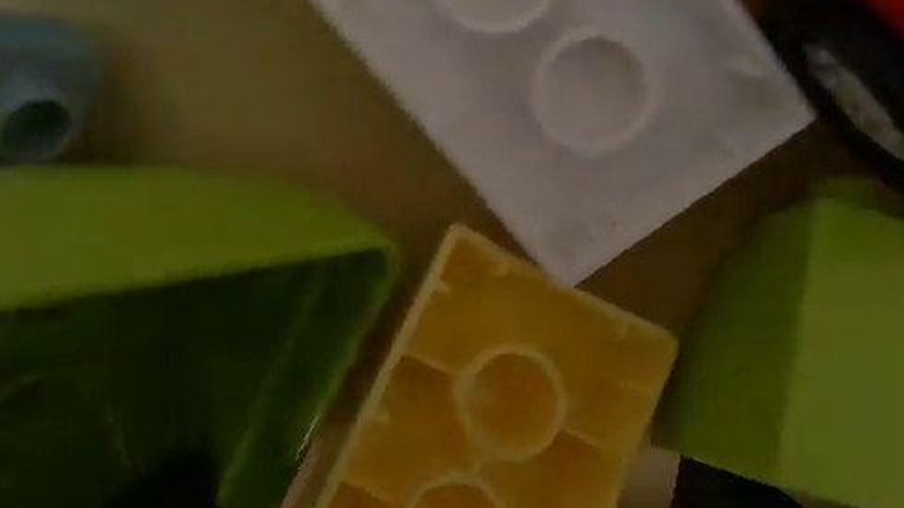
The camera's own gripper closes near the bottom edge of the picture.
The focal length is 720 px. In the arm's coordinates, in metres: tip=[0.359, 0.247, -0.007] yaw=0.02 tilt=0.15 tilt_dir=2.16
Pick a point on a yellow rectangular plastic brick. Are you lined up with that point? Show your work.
Yellow rectangular plastic brick: pixel (510, 402)
Spot straight below the gripper: (446, 486)
Offset right in the picture ≈ 0.008 m
Offset up in the picture ≈ 0.012 m
Picture right, in the arm's axes = (cos(yaw), sin(yaw)) = (cos(0.02), sin(0.02)) = (1.000, 0.020)
Picture up, in the arm's axes = (-sin(yaw), cos(yaw)) = (-0.020, 1.000)
Move = offset right * picture right + offset up * picture up = 0.008 * (1.000, 0.020) + 0.012 * (-0.020, 1.000) = (0.008, 0.012) m
New position = tip + move = (0.359, 0.247) + (0.008, 0.012) = (0.367, 0.259) m
Length of the move = sqrt(0.008^2 + 0.012^2) = 0.014 m
Lined up (within 0.02 m)? 0.014 < 0.02, so yes
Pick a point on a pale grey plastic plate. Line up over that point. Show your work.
Pale grey plastic plate: pixel (565, 57)
Spot straight below the gripper: (446, 486)
Offset right in the picture ≈ 0.013 m
Offset up in the picture ≈ 0.055 m
Picture right, in the arm's axes = (cos(yaw), sin(yaw)) = (cos(0.02), sin(0.02)) = (1.000, 0.020)
Picture up, in the arm's axes = (-sin(yaw), cos(yaw)) = (-0.020, 1.000)
Move = offset right * picture right + offset up * picture up = 0.013 * (1.000, 0.020) + 0.055 * (-0.020, 1.000) = (0.012, 0.055) m
New position = tip + move = (0.359, 0.247) + (0.012, 0.055) = (0.371, 0.302) m
Length of the move = sqrt(0.012^2 + 0.055^2) = 0.056 m
Already lined up (within 0.02 m)? 0.056 >= 0.02, so no
